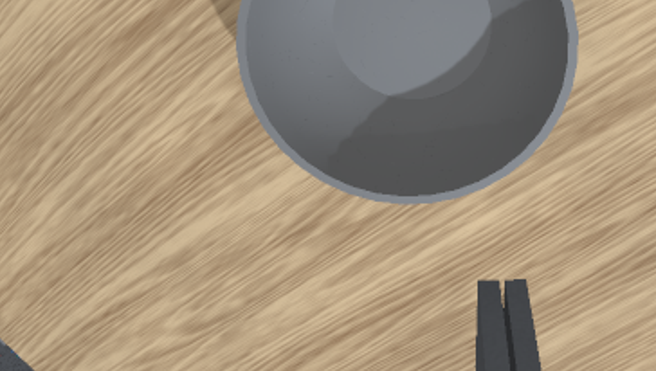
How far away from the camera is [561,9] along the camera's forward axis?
200mm

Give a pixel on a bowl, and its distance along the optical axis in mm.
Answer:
[408,40], 242 mm

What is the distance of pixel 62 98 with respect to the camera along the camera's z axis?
10.99 inches

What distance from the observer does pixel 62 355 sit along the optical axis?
34.8 cm

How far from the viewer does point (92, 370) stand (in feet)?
1.146

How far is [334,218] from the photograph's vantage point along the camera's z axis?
0.284 metres

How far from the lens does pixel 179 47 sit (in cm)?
26.1
